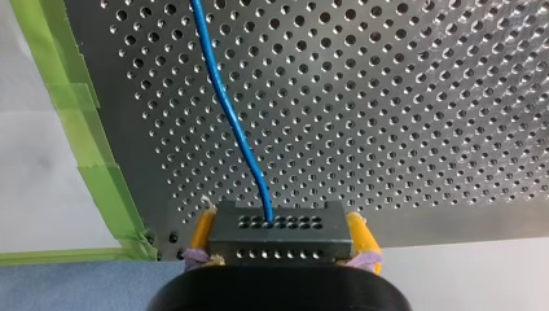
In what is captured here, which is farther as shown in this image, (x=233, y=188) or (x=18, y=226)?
(x=18, y=226)

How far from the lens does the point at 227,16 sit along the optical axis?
31.1 cm

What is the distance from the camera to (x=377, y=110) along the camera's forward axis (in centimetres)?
35.9

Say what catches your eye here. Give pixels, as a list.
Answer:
- connector (279,244)

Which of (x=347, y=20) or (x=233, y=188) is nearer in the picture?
(x=347, y=20)

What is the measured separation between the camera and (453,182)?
1.335ft

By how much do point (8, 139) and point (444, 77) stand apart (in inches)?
16.61

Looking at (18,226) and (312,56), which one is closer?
(312,56)

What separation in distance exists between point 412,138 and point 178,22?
0.780 feet

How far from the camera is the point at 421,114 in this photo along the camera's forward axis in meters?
0.36

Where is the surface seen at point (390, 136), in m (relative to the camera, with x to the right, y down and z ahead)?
(0.112, -0.029, 0.381)

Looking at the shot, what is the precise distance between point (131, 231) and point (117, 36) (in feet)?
0.77

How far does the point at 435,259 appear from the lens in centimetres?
63.7

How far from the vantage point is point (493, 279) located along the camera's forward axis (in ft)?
2.15

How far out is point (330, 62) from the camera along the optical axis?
1.091 ft

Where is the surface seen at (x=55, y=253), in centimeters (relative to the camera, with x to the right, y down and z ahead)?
(-28.4, 11.2, 50.3)

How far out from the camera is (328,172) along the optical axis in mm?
404

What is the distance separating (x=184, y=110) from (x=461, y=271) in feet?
1.77
